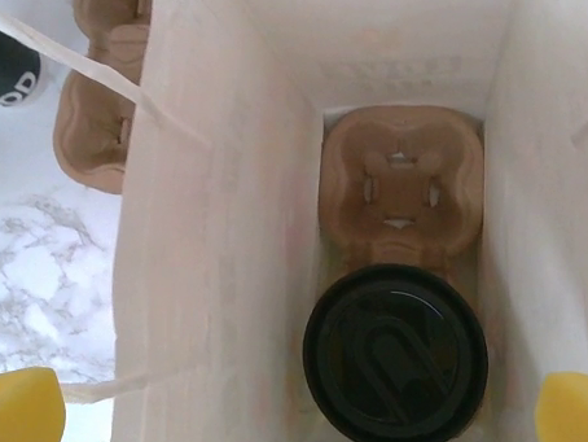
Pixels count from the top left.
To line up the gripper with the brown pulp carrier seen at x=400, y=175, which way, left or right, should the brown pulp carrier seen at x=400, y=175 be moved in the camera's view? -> Left.
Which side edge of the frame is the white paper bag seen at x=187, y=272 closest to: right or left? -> Left.
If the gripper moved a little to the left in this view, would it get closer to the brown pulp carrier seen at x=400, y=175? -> No.
